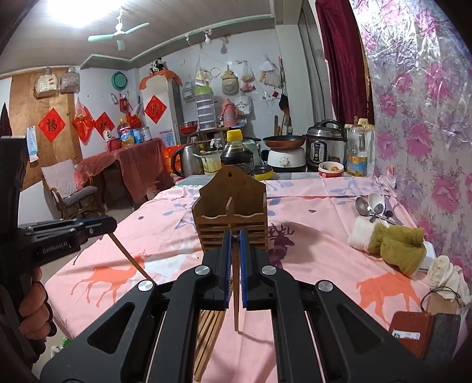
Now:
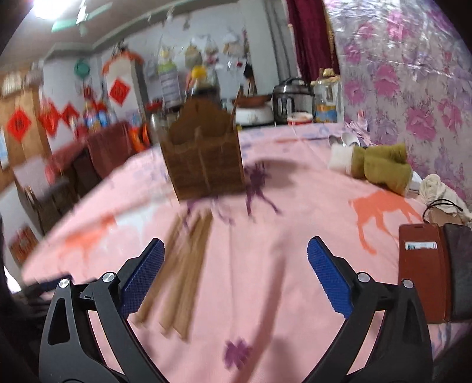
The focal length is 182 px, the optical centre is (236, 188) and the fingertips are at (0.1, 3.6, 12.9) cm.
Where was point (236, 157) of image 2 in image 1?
[263, 232]
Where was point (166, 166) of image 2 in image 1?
[195, 225]
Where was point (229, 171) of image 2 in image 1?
[255, 241]
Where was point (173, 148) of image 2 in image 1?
[203, 216]
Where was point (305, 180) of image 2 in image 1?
[323, 253]
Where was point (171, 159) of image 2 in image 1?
[201, 223]
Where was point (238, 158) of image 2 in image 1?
[264, 232]
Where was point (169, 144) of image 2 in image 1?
[200, 213]
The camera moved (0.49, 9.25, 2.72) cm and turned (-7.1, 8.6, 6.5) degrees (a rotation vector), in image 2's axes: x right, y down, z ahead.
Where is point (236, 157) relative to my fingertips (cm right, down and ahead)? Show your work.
In image 1: (263, 232)
Lens distortion: small
Without the rotation = (263, 232) rotated by (7.1, -8.6, -6.5) degrees = (239, 207)
Parallax in y = 207 - 157 = 50 px
Pixels from centre = 207 - 188 = 19 px
Depth = (focal length * move down - pixels from centre * move ahead) / parallax = (182 * 9.25 - 19 * 2.72) / 50 = (1683.5 - 51.68) / 50 = 1631.82 / 50 = 32.6 cm
Right of the camera ~ 0.1 cm
Down from the camera ~ -5.7 cm
From the fingertips = (right, down, depth) - fingertips = (0.1, -5.7, 32.6) - (0.1, 3.6, 12.9) = (0.0, -9.3, 19.7) cm
Between the fingers? no
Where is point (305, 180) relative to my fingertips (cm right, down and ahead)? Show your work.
In image 1: (323, 253)
Lens distortion: too large to triangulate
Estimated depth ~ 34.8 cm
Right of the camera ~ 14.0 cm
Down from the camera ~ -1.7 cm
From the fingertips = (right, down, depth) - fingertips = (14.0, -1.7, 34.8) - (0.1, 3.6, 12.9) = (13.9, -5.3, 21.9) cm
Between the fingers? no
